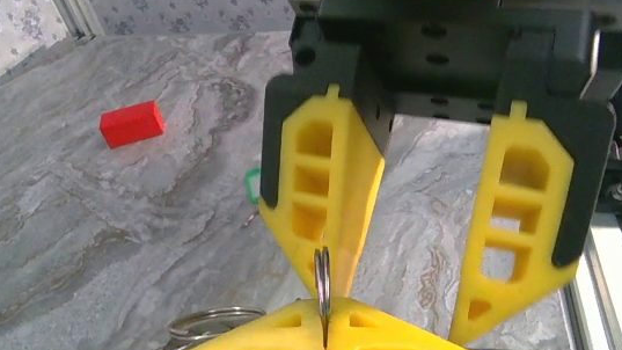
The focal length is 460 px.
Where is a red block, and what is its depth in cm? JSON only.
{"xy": [139, 122], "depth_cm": 48.9}
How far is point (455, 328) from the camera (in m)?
0.116
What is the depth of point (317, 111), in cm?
12.5
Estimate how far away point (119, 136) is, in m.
0.491
